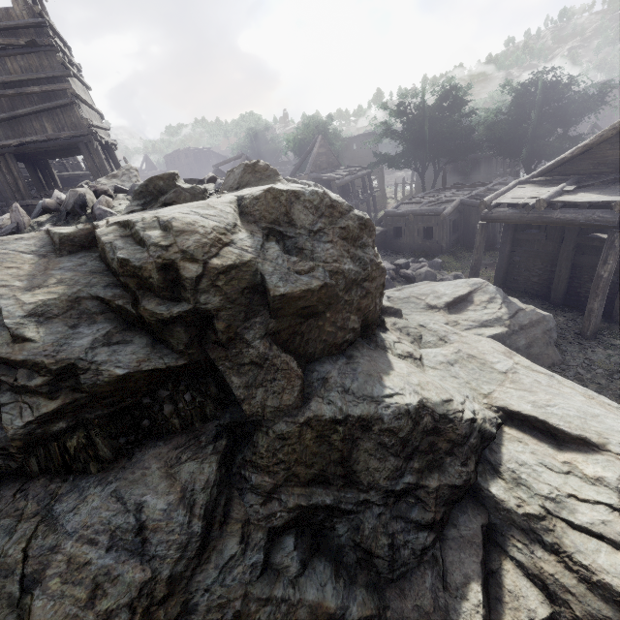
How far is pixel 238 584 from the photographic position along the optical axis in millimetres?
4238

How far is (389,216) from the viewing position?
898 inches

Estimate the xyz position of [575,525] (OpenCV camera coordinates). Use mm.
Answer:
(4138, 3354, 4824)

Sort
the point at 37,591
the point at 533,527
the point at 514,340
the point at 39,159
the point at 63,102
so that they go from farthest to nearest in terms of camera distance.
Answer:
the point at 39,159 → the point at 63,102 → the point at 514,340 → the point at 533,527 → the point at 37,591

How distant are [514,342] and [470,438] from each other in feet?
20.6

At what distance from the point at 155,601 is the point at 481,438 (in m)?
5.80

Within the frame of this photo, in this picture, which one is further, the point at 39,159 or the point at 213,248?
the point at 39,159

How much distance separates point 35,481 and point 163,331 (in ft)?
9.65

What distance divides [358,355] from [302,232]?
2.83 metres

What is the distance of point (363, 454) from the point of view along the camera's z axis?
17.2 feet

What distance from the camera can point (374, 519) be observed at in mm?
5145

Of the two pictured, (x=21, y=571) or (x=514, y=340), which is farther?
(x=514, y=340)

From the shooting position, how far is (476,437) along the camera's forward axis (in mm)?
5824

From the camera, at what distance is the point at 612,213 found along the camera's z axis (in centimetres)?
966

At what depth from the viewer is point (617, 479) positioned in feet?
16.8

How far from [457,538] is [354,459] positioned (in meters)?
2.11

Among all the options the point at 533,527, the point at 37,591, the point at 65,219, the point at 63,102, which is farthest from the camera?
the point at 63,102

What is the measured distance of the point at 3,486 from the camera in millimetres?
4801

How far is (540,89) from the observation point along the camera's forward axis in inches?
952

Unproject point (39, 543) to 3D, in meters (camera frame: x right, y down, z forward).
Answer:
(-3.43, 2.96, 3.93)

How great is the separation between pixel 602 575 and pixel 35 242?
1029 cm

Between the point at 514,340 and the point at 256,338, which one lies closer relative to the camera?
the point at 256,338

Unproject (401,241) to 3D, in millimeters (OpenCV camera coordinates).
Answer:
(6741, -5029, 22828)
